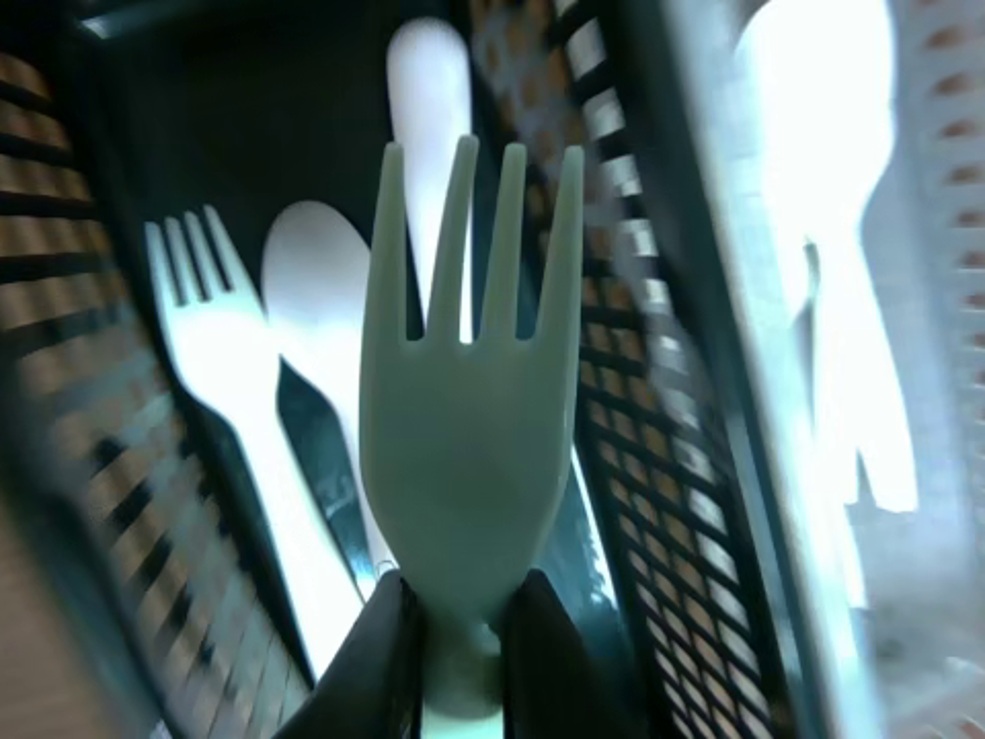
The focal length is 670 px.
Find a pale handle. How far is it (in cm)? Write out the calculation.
Position in the image: (319, 581)
Endpoints: (276, 550), (329, 534)
Span in pixels = √((329 - 276)² + (550 - 534)²) = 55 px
Real span ≈ 1.6 cm
Distance from the camera = focal length × real span / span in pixels = 670 × 1.6 / 55 = 19.5 cm
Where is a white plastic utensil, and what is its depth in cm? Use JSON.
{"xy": [314, 255], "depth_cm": 17.9}
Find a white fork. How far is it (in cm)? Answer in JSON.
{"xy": [214, 327], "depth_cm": 17.7}
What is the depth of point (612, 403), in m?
0.175
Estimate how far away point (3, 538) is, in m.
0.185
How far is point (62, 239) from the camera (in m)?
0.139
